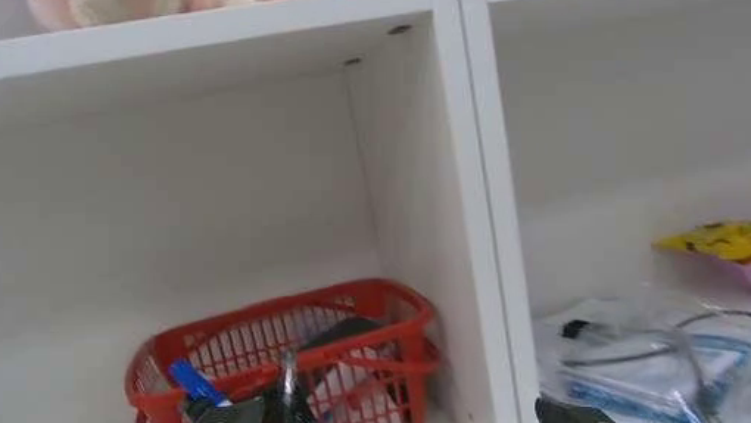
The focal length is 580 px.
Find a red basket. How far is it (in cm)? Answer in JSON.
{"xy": [365, 379], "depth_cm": 45.5}
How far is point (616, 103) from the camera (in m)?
0.667
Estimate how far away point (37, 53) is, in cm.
29.6
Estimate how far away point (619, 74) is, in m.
0.660
